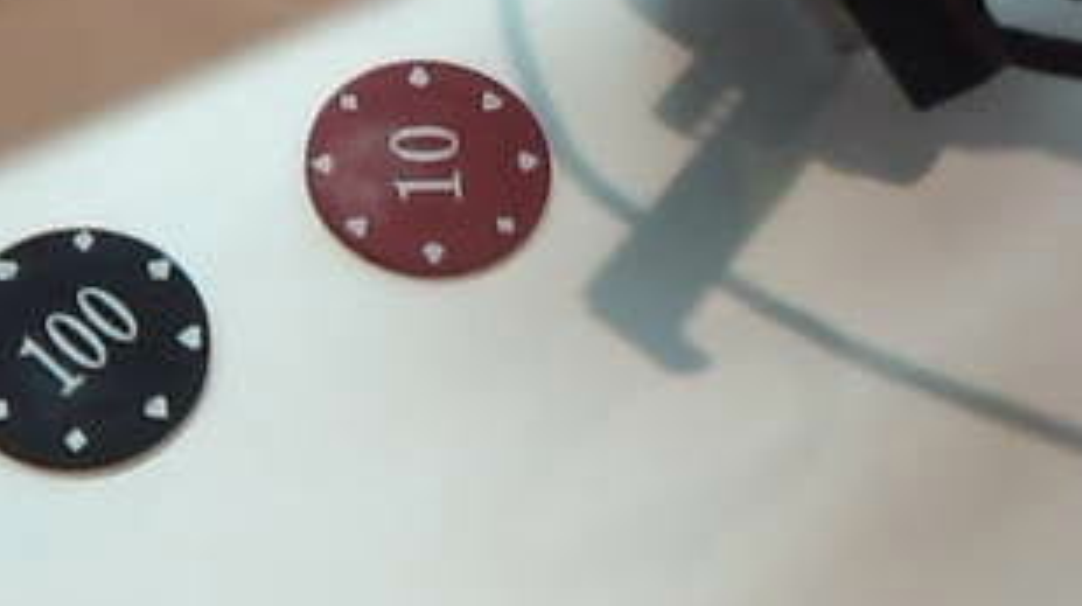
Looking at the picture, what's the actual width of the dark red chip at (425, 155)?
About 1.5 in.

